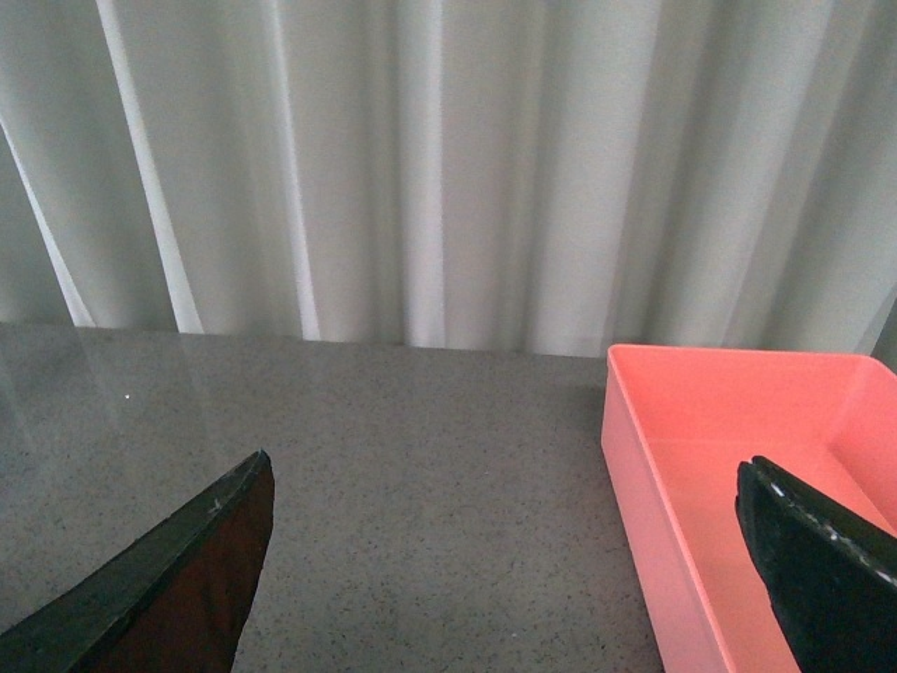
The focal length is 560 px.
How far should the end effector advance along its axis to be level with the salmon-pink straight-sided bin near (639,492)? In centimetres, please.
22.0 centimetres.
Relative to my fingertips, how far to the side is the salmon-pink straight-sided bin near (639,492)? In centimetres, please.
Roughly 13.0 centimetres to the right for the salmon-pink straight-sided bin near (639,492).
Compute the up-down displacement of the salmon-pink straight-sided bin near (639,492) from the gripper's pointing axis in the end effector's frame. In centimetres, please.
Roughly 22.7 centimetres down.
